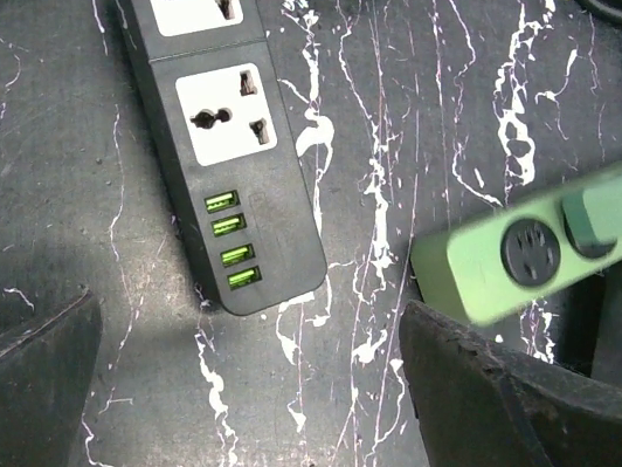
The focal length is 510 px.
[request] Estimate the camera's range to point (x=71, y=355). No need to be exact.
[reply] Estimated at 5in.
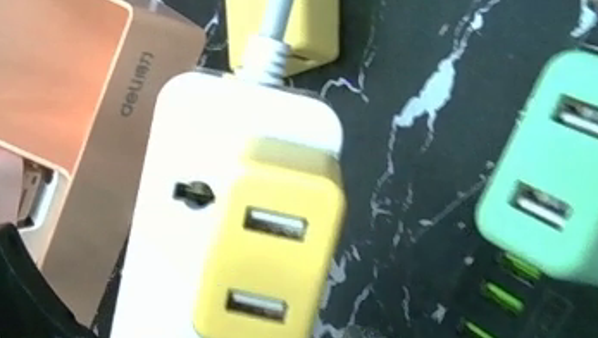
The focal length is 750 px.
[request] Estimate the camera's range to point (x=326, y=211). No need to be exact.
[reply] Estimated at 6in.
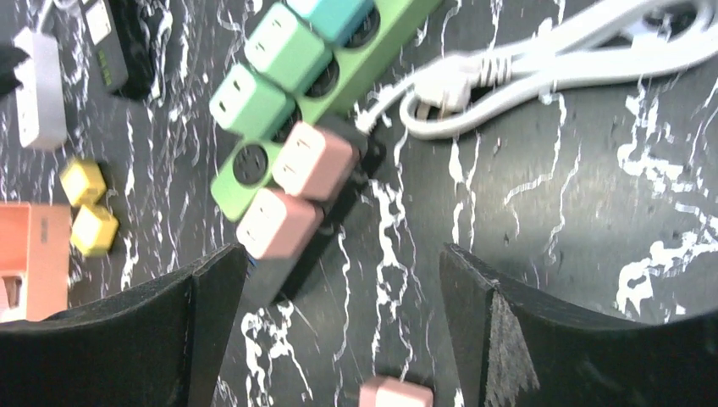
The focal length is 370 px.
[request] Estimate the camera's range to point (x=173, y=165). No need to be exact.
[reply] Estimated at 15in.
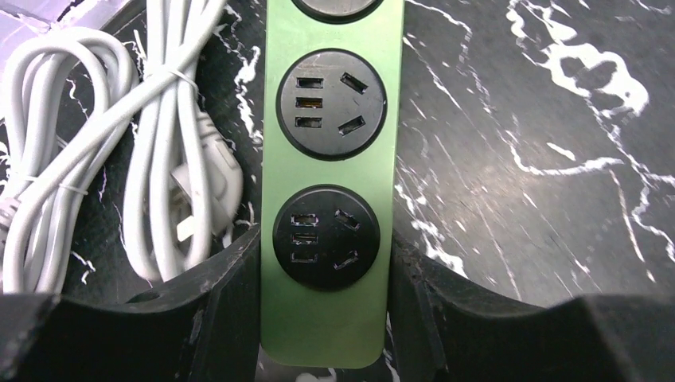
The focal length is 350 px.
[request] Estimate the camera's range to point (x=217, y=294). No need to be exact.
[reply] Estimated at 3in.
